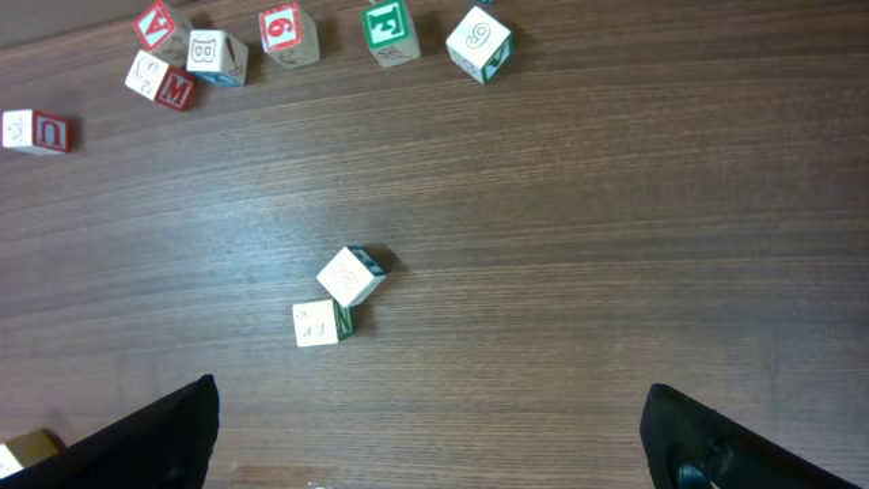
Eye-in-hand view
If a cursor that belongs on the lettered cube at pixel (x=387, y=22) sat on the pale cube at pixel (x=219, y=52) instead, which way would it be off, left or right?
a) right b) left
b)
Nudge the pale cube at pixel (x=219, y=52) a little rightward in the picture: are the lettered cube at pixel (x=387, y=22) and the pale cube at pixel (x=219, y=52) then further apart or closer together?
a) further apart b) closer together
b)
